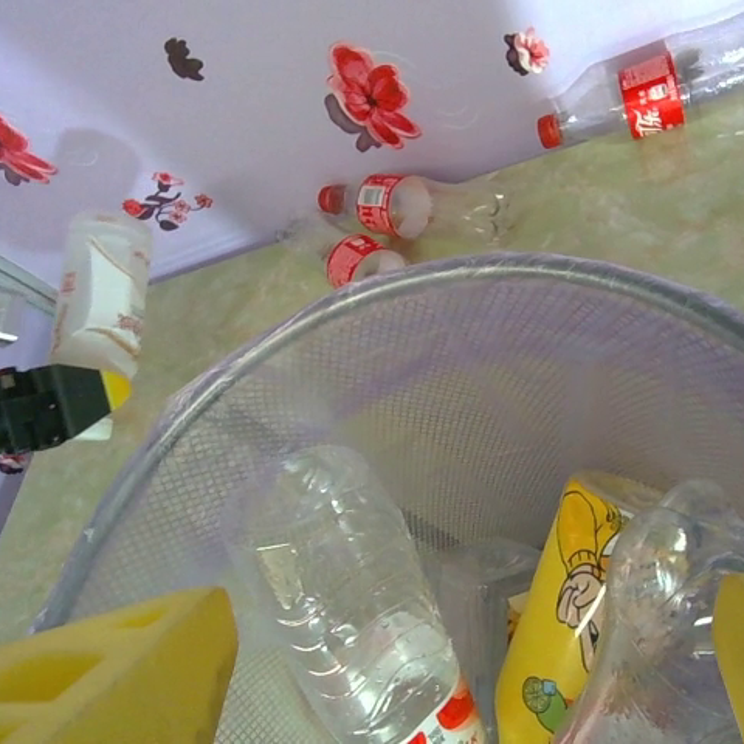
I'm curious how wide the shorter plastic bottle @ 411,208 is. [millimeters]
63 mm.

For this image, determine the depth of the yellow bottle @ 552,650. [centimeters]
25.7 cm.

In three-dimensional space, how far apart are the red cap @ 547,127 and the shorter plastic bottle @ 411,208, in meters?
0.151 m.

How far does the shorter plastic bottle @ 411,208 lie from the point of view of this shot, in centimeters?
60.2 cm.

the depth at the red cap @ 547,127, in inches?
22.0 in.

